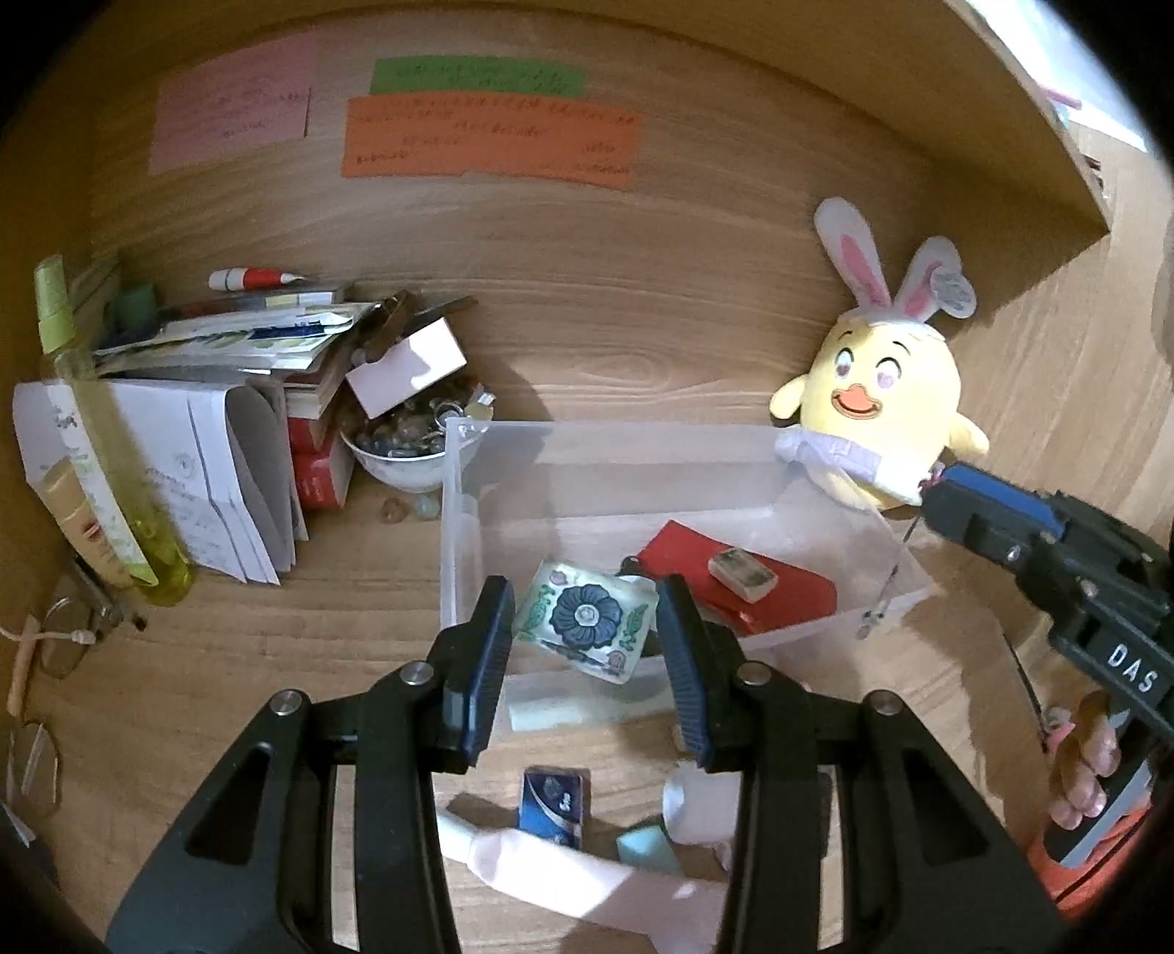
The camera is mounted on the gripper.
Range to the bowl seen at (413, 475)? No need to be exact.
27 cm

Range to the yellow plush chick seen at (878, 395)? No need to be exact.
30 cm

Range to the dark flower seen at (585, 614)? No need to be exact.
12 cm

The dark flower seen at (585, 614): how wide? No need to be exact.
2 cm

